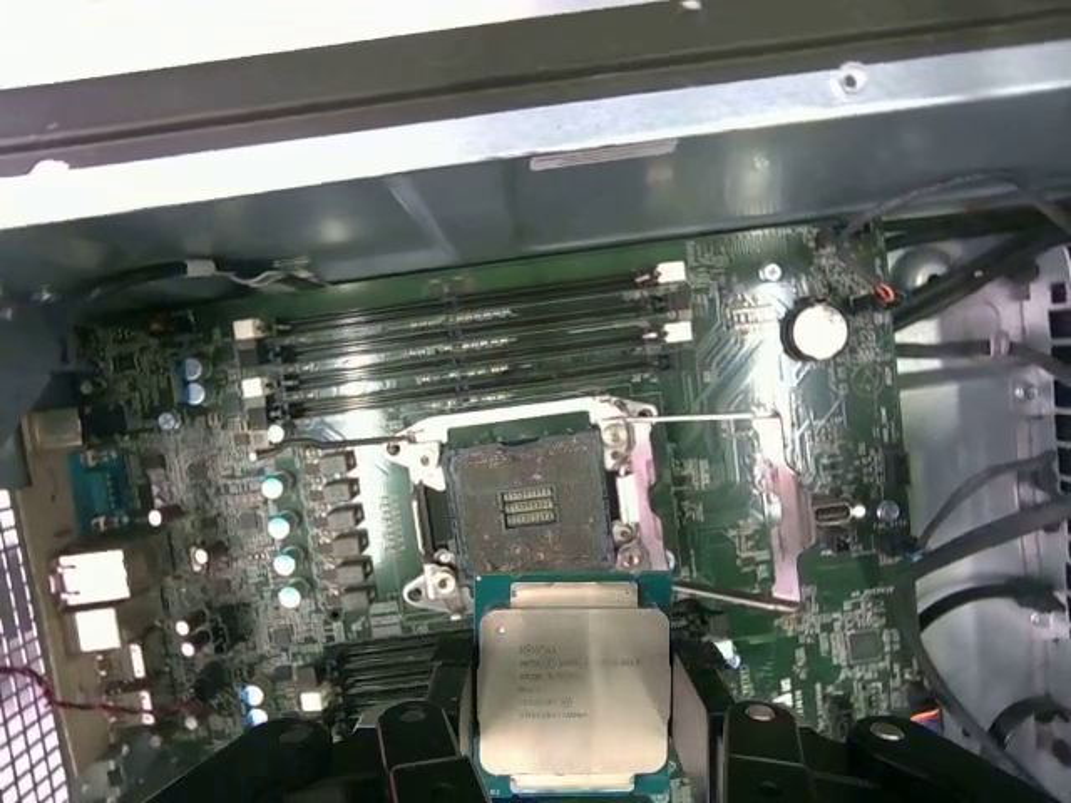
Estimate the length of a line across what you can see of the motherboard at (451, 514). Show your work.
Real size ≈ 30.8 cm
Edges: (46, 552), (904, 472)
Apparent size = √((904 - 46)² + (552 - 472)²) = 862 px
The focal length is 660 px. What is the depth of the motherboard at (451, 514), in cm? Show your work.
Depth = focal length · real size / apparent size = 660 · 30.8 / 862 = 23.6 cm
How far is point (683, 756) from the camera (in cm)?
13.0
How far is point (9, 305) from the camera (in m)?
0.183
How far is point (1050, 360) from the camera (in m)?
0.250
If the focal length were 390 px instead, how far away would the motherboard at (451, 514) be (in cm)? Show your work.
Depth = focal length · real size / apparent size = 390 · 30.8 / 862 = 13.9 cm
